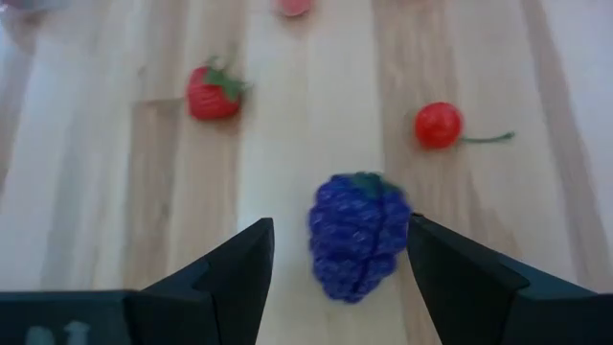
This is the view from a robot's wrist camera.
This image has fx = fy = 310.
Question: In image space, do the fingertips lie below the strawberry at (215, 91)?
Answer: Yes.

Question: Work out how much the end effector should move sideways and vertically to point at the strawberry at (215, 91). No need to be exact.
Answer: Left by 7 centimetres, then up by 4 centimetres.

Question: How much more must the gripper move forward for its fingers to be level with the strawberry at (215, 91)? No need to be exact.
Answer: 9 centimetres.

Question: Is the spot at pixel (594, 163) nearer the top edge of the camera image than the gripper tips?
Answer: Yes.

